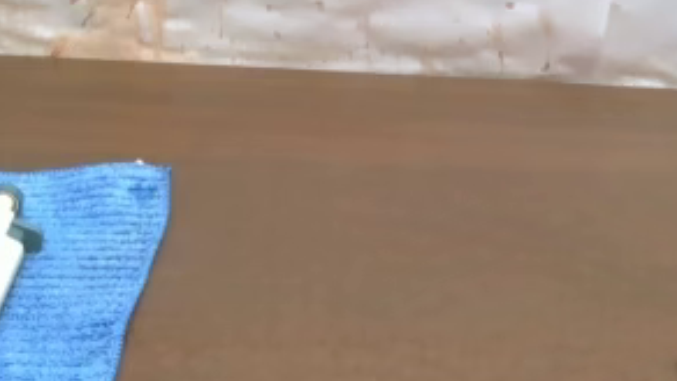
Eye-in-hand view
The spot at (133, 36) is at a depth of 604 mm.
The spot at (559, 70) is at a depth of 635 mm.
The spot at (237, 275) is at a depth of 389 mm.
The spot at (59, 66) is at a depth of 590 mm.
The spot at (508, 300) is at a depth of 388 mm.
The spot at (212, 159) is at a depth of 487 mm.
